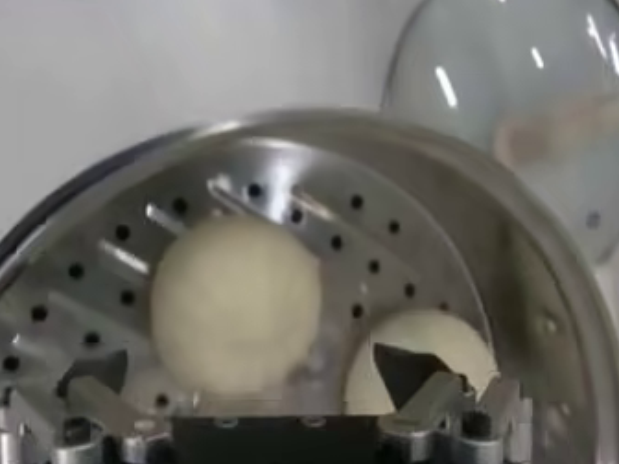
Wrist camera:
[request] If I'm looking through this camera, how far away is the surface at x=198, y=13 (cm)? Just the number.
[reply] 42.0
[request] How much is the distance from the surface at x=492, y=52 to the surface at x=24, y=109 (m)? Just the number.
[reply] 0.373
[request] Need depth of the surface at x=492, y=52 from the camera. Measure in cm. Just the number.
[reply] 52.4
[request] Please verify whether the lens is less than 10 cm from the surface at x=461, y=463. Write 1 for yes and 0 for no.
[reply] 0
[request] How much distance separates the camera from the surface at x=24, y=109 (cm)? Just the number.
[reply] 37.0
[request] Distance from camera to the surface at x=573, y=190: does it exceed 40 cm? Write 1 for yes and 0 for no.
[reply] 1
